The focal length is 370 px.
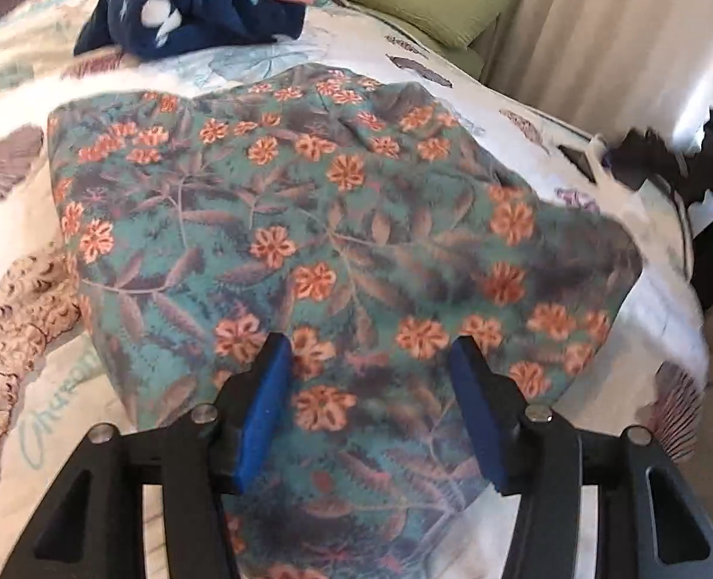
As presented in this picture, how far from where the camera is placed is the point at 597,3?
0.623m

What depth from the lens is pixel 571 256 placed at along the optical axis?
134mm

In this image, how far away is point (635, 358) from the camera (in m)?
0.170

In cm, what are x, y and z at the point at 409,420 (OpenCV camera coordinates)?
(1.6, 4.2, 10.9)

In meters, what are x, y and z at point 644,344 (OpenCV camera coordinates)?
(0.183, 0.041, 0.178)

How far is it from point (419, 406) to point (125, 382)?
0.099 metres

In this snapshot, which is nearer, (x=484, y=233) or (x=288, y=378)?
(x=288, y=378)

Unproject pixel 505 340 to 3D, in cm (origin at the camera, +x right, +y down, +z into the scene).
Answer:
(5.5, 2.0, 12.7)

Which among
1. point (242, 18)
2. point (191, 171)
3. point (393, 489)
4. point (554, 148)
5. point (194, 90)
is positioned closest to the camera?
point (393, 489)

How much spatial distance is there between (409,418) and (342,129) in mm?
148

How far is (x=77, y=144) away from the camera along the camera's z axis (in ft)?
0.508

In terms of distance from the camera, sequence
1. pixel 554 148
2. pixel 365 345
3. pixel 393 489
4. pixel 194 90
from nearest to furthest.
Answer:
pixel 393 489 → pixel 365 345 → pixel 194 90 → pixel 554 148

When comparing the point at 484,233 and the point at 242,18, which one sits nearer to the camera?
the point at 484,233

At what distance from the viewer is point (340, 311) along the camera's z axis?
12.7 centimetres

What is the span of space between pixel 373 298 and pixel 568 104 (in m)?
1.189

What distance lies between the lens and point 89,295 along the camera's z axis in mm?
114

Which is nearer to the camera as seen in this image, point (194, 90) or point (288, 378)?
point (288, 378)

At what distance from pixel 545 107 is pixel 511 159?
3.236 feet

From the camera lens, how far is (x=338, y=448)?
10.1 centimetres

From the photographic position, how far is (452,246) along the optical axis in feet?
0.452

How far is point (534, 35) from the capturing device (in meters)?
0.836

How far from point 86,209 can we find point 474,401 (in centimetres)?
17.5

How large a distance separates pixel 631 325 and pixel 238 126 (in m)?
0.274
